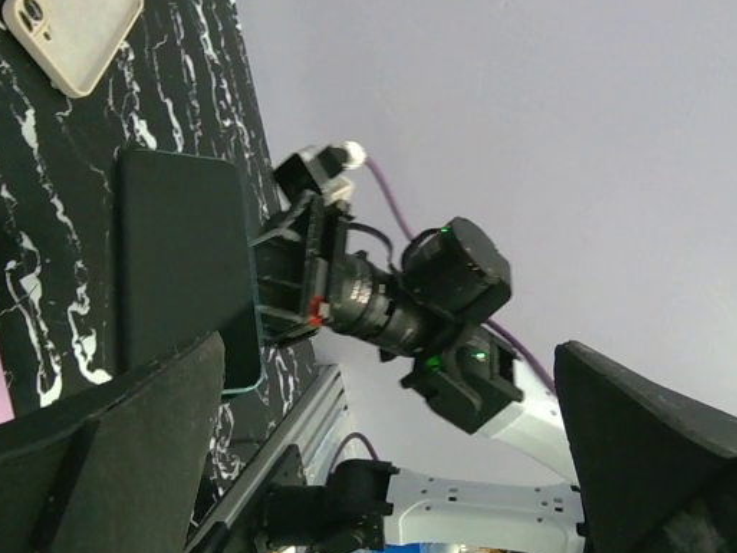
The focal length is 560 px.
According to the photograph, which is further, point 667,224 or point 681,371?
point 681,371

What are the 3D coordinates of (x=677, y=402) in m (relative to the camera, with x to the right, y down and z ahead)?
(0.055, 0.022, 0.096)

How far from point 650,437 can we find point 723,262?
75.9 centimetres

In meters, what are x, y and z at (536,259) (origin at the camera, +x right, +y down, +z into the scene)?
(0.238, -0.024, 0.782)

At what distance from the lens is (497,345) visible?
459 millimetres

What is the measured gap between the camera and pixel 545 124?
28.76 inches

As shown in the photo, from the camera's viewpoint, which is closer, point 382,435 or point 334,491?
point 334,491

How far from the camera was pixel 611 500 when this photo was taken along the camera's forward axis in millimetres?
108

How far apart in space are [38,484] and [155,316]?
23.7cm

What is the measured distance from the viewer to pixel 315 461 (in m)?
0.773

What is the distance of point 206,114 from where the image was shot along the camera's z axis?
0.621m

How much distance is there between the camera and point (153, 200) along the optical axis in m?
0.319

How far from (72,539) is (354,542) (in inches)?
20.75

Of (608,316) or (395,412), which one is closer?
(608,316)

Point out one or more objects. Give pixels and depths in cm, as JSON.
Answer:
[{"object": "case", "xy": [181, 266], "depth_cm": 31.5}]

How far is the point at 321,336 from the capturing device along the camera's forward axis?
35.63 inches

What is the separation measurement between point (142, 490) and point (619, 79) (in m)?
0.750

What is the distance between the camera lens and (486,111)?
0.746 meters
